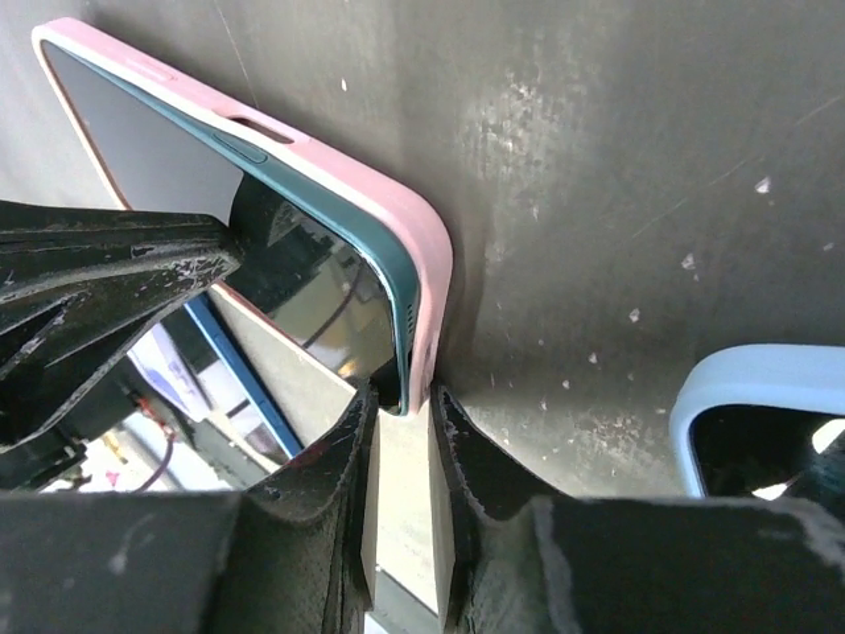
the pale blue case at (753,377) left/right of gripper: Right.
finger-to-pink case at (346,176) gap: 6.6 cm.
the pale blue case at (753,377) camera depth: 7.1 cm.
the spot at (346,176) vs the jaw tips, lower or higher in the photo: Higher.
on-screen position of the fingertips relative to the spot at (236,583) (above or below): Above.
